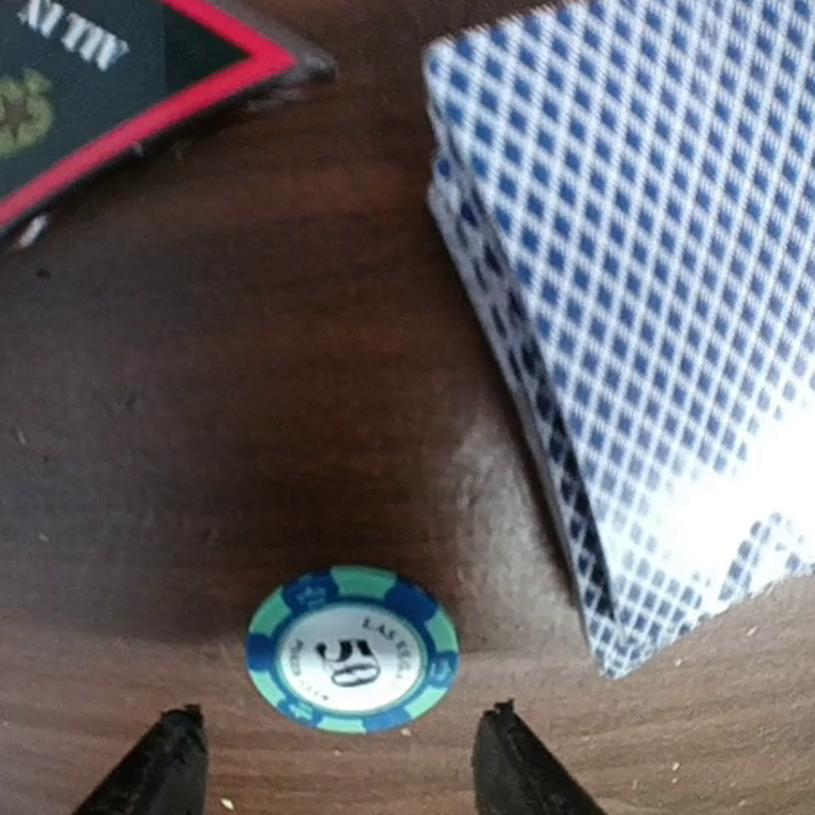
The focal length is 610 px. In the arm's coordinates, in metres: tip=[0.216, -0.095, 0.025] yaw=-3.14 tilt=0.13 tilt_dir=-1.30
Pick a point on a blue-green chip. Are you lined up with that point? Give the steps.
Blue-green chip: at (349, 646)
Spot straight below the gripper: (343, 677)
Offset right in the image ~ 0.001 m
Offset up in the image ~ 0.008 m
Image right, in the arm's axes = (cos(yaw), sin(yaw)) = (cos(-3.14), sin(-3.14)) = (-1.000, -0.002)
Image up, in the arm's axes = (-sin(yaw), cos(yaw)) = (0.002, -1.000)
Move = offset right * image right + offset up * image up = 0.001 * (-1.000, -0.002) + 0.008 * (0.002, -1.000) = (-0.001, -0.008) m
Goal = tip + move = (0.216, -0.095) + (-0.001, -0.008) = (0.215, -0.103) m
Length of the move = sqrt((-0.001)**2 + (-0.008)**2) = 0.008 m
Lined up (within 0.02 m)? 0.008 < 0.02, so yes
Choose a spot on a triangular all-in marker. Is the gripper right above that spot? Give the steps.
Triangular all-in marker: at (74, 74)
Spot straight below the gripper: (343, 677)
Offset right in the image ~ -0.036 m
Offset up in the image ~ 0.104 m
Image right, in the arm's axes = (cos(yaw), sin(yaw)) = (cos(-3.14), sin(-3.14)) = (-1.000, -0.002)
Image up, in the arm's axes = (-sin(yaw), cos(yaw)) = (0.002, -1.000)
Move = offset right * image right + offset up * image up = -0.036 * (-1.000, -0.002) + 0.104 * (0.002, -1.000) = (0.036, -0.104) m
Goal = tip + move = (0.216, -0.095) + (0.036, -0.104) = (0.252, -0.199) m
Length of the move = sqrt(0.036**2 + (-0.104)**2) = 0.110 m
Lined up (within 0.02 m)? 0.110 >= 0.02, so no
